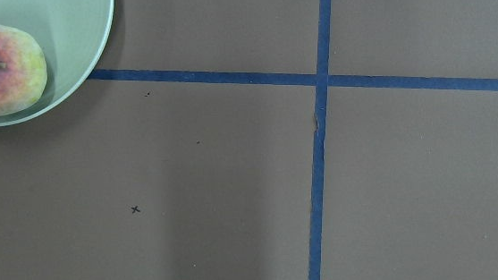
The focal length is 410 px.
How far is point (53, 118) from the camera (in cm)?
39.0
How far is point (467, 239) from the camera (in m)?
0.356
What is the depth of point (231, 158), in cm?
37.5
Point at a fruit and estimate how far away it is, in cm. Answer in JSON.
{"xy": [9, 57], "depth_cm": 32.9}
